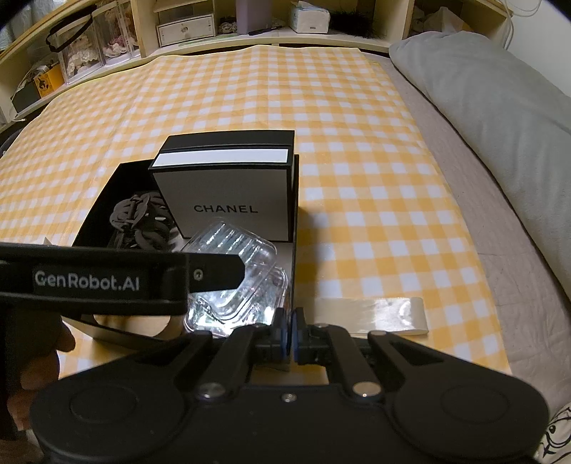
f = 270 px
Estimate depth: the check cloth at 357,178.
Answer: 30.7 centimetres.
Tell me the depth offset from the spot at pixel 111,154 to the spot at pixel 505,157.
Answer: -5.8 centimetres.
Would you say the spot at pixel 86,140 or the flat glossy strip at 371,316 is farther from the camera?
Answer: The spot at pixel 86,140.
